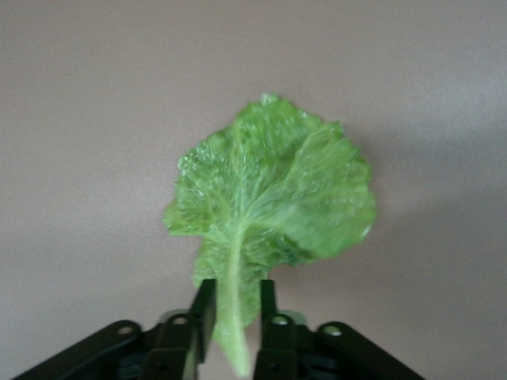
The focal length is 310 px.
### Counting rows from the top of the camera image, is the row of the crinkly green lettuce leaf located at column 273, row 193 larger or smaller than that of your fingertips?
smaller

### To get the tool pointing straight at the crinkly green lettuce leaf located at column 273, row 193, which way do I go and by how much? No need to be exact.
right by 2 centimeters / up by 6 centimeters

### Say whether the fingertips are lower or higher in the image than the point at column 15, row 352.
higher

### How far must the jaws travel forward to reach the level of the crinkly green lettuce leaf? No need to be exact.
3 centimeters

